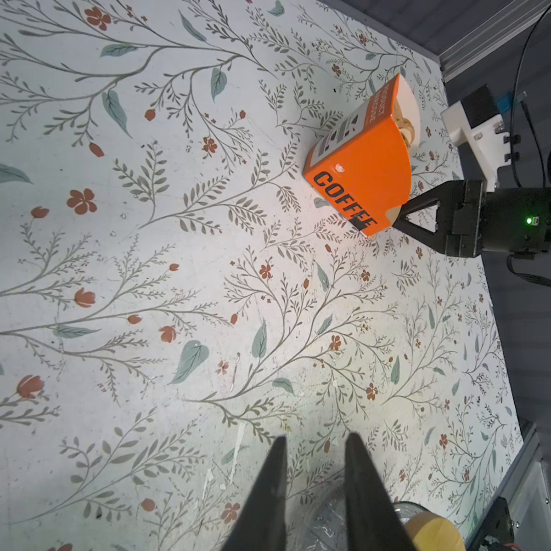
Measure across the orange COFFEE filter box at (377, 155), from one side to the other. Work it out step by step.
Actual size: about 9.1 cm
Edges: (345, 118), (409, 192)
Size in pixels = sqrt((409 - 345)^2 + (192 - 118)^2) = 98 px
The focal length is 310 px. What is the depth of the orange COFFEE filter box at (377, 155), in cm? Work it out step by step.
Depth = focal length * actual size / size in pixels = 310 * 9.1 / 98 = 28.8 cm
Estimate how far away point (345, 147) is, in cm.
28.7
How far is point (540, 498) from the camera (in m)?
0.611
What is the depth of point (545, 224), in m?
0.263
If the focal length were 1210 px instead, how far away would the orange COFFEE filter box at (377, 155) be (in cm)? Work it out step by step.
Depth = focal length * actual size / size in pixels = 1210 * 9.1 / 98 = 112.4 cm
